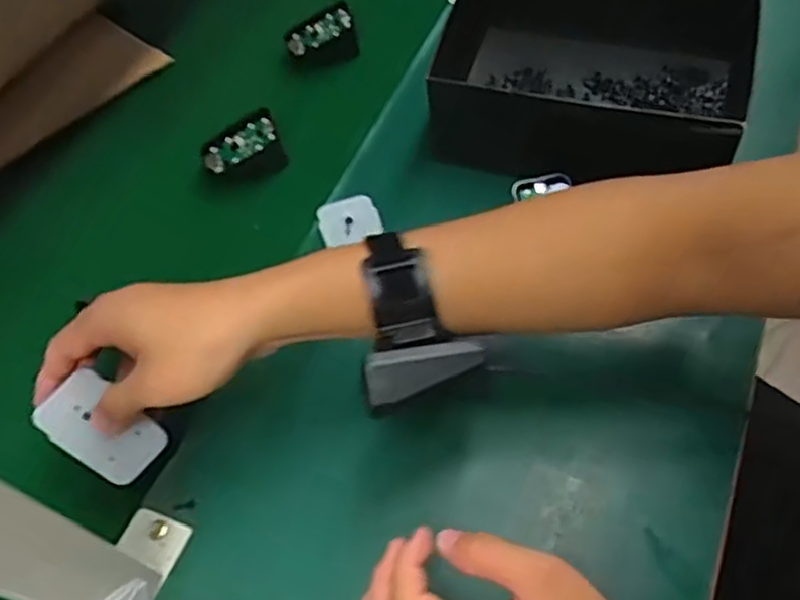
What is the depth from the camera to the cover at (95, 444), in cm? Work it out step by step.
Edges: (53, 391), (146, 469)
Physical size parallel to the image plane ≈ 7.3 cm
Size in the image = √((146 - 53)² + (469 - 391)²) = 121 px
Focal length ≈ 720 px
Depth = focal length · physical size / size in the image = 720 · 7.3 / 121 = 43.4 cm
